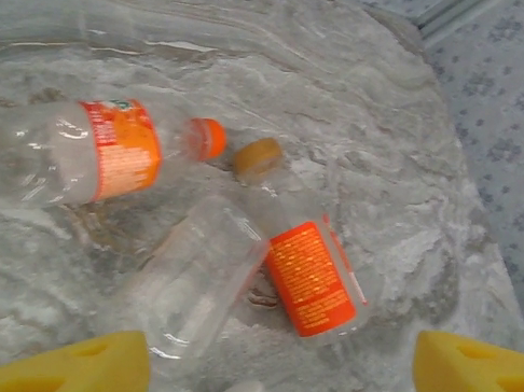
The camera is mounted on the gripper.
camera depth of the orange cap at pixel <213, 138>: 31.0 centimeters
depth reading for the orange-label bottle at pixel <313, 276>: 30.1 centimeters
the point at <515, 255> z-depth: 64.7 centimeters
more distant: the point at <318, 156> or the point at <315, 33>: the point at <315, 33>
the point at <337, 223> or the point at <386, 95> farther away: the point at <386, 95>
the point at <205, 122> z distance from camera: 31.3 centimeters
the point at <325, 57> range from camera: 48.5 centimeters
